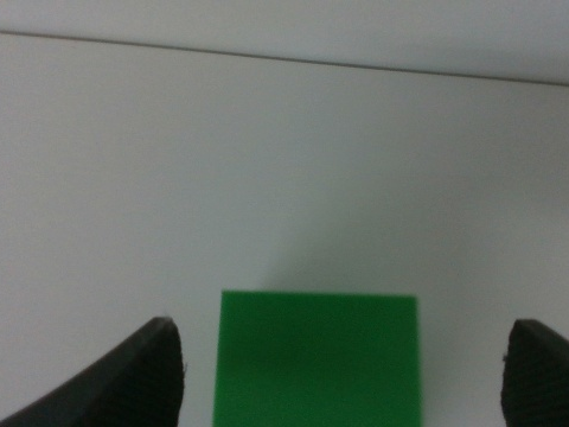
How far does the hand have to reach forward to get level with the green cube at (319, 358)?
Approx. 3.3 cm.
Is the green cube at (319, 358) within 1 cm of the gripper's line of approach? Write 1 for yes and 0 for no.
0
